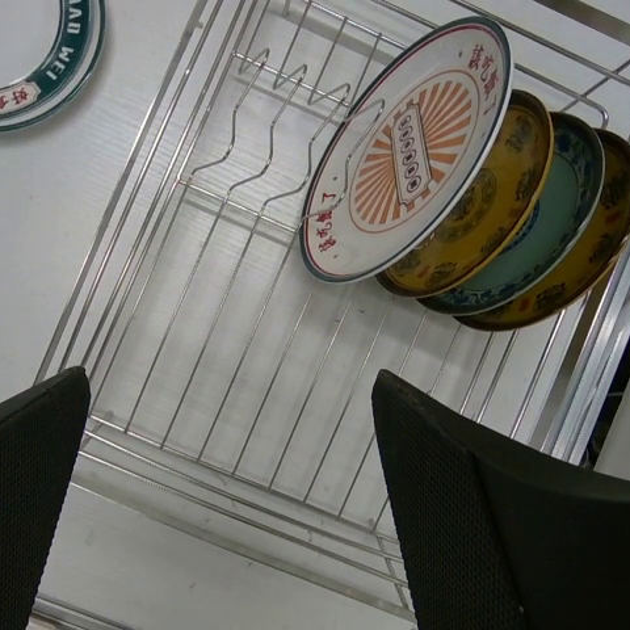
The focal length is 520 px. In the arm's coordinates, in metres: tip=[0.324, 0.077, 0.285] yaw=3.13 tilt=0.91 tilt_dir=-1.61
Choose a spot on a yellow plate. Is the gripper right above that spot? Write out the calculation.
Yellow plate: pixel (494, 209)
Where the gripper would land: (229, 349)
Gap right in the picture ≈ 0.165 m
Gap up in the picture ≈ 0.092 m
Picture right, in the arm's axes = (cos(yaw), sin(yaw)) = (cos(3.13), sin(3.13)) = (-1.000, 0.012)
Picture up, in the arm's axes = (-sin(yaw), cos(yaw)) = (-0.012, -1.000)
Move = gap right * picture right + gap up * picture up = 0.165 * (-1.000, 0.012) + 0.092 * (-0.012, -1.000) = (-0.166, -0.090) m
New position = tip + move = (0.324, 0.077) + (-0.166, -0.090) = (0.158, -0.013) m
Length of the move = sqrt((-0.166)^2 + (-0.090)^2) = 0.189 m
Lined up (within 0.02 m)? 0.189 >= 0.02, so no
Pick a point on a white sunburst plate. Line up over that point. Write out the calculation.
White sunburst plate: pixel (415, 138)
Where the gripper would land: (229, 349)
Gap right in the picture ≈ 0.116 m
Gap up in the picture ≈ 0.137 m
Picture right, in the arm's axes = (cos(yaw), sin(yaw)) = (cos(3.13), sin(3.13)) = (-1.000, 0.012)
Picture up, in the arm's axes = (-sin(yaw), cos(yaw)) = (-0.012, -1.000)
Move = gap right * picture right + gap up * picture up = 0.116 * (-1.000, 0.012) + 0.137 * (-0.012, -1.000) = (-0.118, -0.136) m
New position = tip + move = (0.324, 0.077) + (-0.118, -0.136) = (0.206, -0.059) m
Length of the move = sqrt((-0.118)^2 + (-0.136)^2) = 0.180 m
Lined up before moving (within 0.02 m)? 0.180 >= 0.02, so no
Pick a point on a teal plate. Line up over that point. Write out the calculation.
Teal plate: pixel (567, 204)
Where the gripper would land: (229, 349)
Gap right in the picture ≈ 0.206 m
Gap up in the picture ≈ 0.094 m
Picture right, in the arm's axes = (cos(yaw), sin(yaw)) = (cos(3.13), sin(3.13)) = (-1.000, 0.012)
Picture up, in the arm's axes = (-sin(yaw), cos(yaw)) = (-0.012, -1.000)
Move = gap right * picture right + gap up * picture up = 0.206 * (-1.000, 0.012) + 0.094 * (-0.012, -1.000) = (-0.207, -0.092) m
New position = tip + move = (0.324, 0.077) + (-0.207, -0.092) = (0.117, -0.015) m
Length of the move = sqrt((-0.207)^2 + (-0.092)^2) = 0.227 m
Lined up before moving (within 0.02 m)? 0.227 >= 0.02, so no
